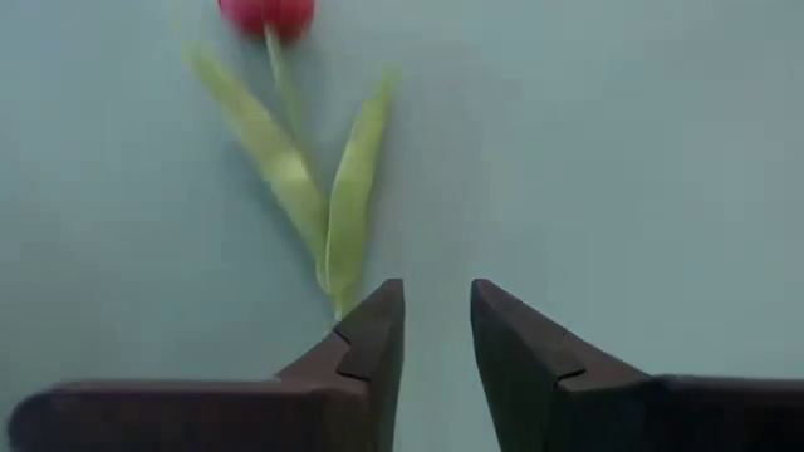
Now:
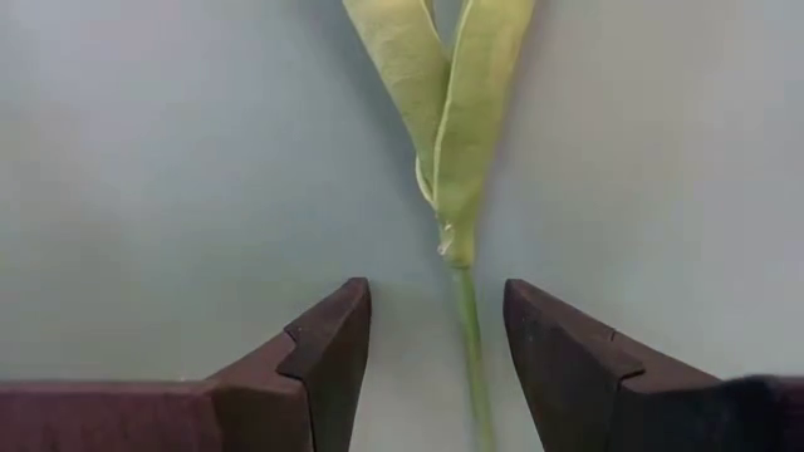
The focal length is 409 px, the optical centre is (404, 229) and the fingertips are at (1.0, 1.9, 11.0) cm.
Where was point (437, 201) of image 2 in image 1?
[329, 288]
